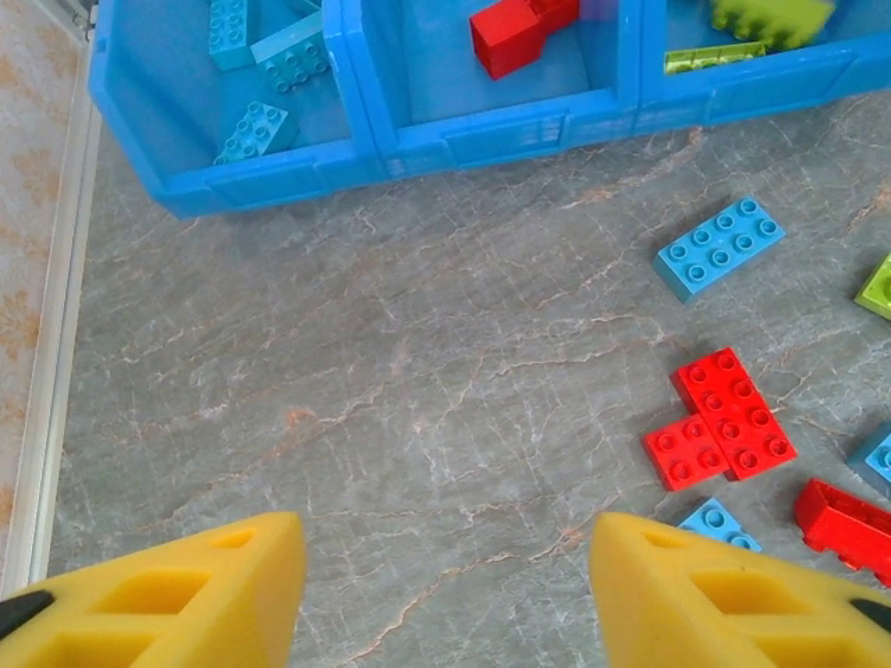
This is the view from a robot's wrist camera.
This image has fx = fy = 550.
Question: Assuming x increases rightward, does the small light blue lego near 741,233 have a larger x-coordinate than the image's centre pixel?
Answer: yes

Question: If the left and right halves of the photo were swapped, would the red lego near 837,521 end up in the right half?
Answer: no

